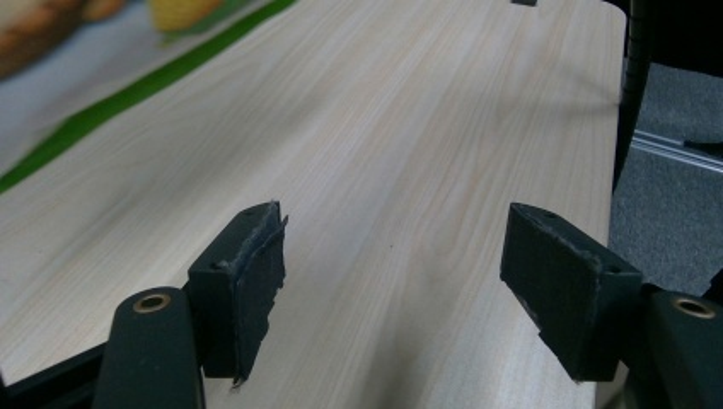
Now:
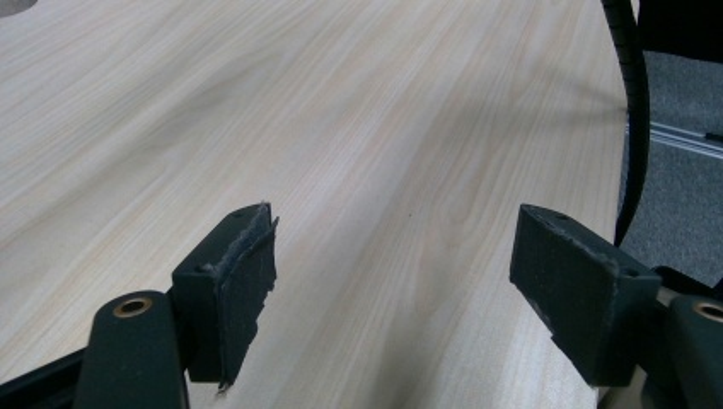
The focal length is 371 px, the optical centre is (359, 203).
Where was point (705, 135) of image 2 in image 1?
[683, 142]
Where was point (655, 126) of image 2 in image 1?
[636, 133]
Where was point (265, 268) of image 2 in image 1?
on the gripper
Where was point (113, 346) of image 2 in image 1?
on the gripper
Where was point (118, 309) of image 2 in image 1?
on the gripper
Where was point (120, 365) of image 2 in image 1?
on the gripper
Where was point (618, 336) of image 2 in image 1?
on the gripper
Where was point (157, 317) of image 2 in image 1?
on the gripper
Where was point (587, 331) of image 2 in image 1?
on the gripper
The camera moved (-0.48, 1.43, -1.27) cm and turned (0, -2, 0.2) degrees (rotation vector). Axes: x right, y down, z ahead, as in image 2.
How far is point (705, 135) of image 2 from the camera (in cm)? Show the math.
Match in image 1: (683, 142)
Lens distortion: small
Without the rotation = (683, 142) rotated by (0, 2, -0.2) degrees = (706, 139)
Disparity in y = 139 - 135 = 4 px, too small to triangulate
Estimated depth ~ 103.6 cm
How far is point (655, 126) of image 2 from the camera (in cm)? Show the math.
Match in image 1: (636, 133)
Lens distortion: small
Without the rotation = (636, 133) rotated by (0, 2, -0.2) degrees = (656, 130)
Disparity in y = 130 - 126 = 4 px, too small to triangulate
Estimated depth ~ 106.4 cm
